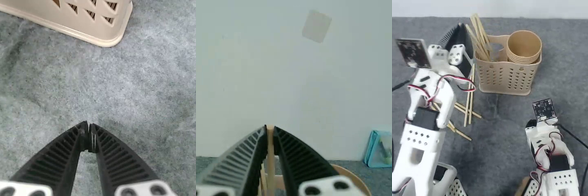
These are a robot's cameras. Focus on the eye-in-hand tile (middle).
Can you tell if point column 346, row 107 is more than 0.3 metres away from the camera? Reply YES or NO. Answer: YES.
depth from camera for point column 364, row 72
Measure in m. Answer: 0.465 metres.
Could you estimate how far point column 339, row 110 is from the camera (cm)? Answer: 49.3 centimetres.
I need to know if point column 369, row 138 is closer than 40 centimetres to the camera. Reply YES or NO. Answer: NO.
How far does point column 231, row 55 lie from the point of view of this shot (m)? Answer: 0.373 metres.
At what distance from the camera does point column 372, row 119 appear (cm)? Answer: 53.4 centimetres.
